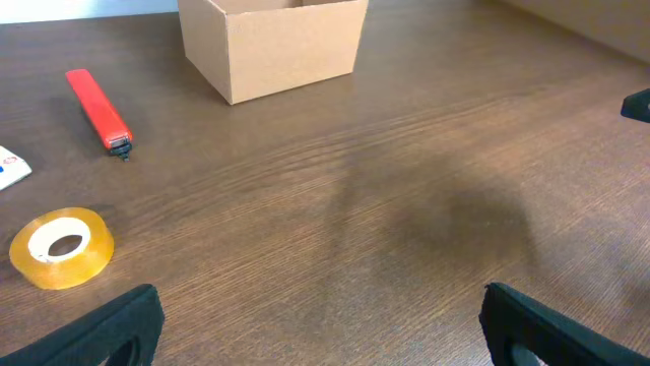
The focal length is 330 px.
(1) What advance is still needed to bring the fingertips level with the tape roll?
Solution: Estimated 91 mm.
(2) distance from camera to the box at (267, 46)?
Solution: The depth is 358 mm.
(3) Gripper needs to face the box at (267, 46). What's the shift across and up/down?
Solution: Jog 63 mm left and 49 mm up.
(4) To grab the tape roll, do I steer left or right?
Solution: Left.
